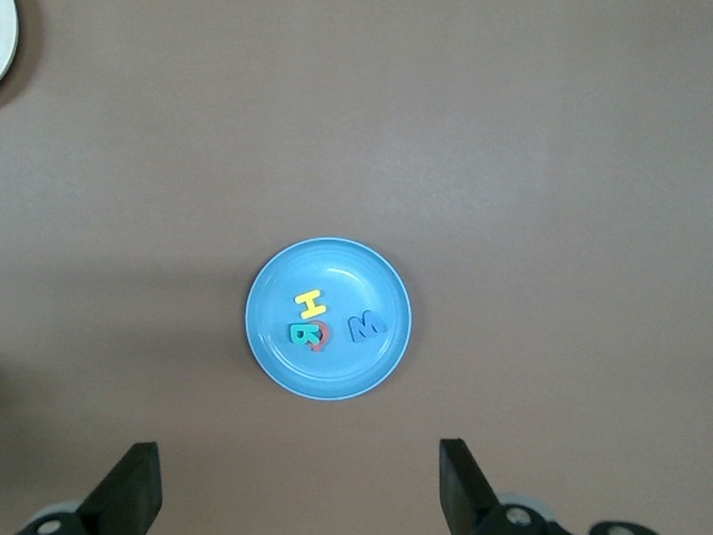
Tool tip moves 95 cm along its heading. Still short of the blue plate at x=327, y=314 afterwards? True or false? false
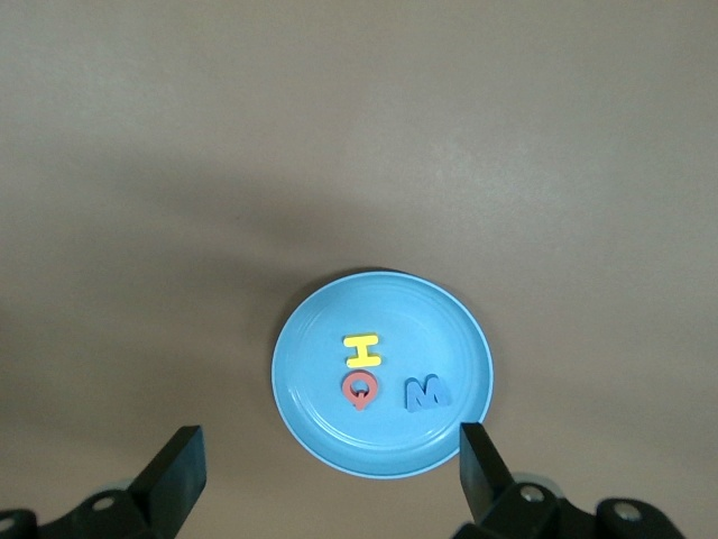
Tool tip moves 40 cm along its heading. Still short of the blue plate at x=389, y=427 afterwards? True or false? false
